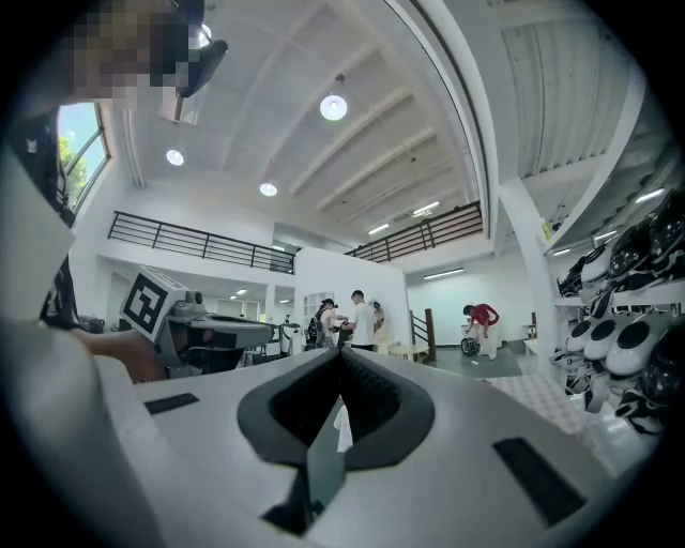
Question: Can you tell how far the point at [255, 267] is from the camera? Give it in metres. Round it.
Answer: 5.0

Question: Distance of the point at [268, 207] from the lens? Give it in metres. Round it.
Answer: 5.9

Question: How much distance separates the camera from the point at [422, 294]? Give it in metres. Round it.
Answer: 5.0

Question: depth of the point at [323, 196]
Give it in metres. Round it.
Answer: 6.9

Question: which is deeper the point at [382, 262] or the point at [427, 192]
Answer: point at [427, 192]

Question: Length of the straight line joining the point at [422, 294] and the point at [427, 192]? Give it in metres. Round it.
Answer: 4.5

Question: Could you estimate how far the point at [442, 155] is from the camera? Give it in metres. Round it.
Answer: 4.5

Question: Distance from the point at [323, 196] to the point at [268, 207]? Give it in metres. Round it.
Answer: 2.5

